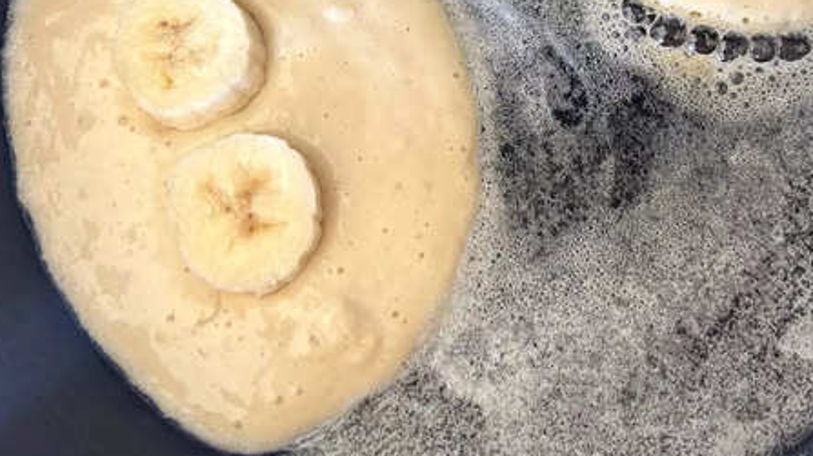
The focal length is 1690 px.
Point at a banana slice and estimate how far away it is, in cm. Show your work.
Position in the image: (244, 211)
Endpoints: (226, 137), (264, 293)
Apparent size = √((264 - 226)² + (293 - 137)²) = 161 px
Actual size ≈ 2.9 cm
Depth = focal length × actual size / apparent size = 1690 × 2.9 / 161 = 30.4 cm
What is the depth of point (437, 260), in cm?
32.3
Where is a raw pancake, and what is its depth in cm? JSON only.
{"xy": [310, 99], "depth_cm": 32.3}
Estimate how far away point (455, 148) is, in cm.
32.8
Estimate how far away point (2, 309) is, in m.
0.313
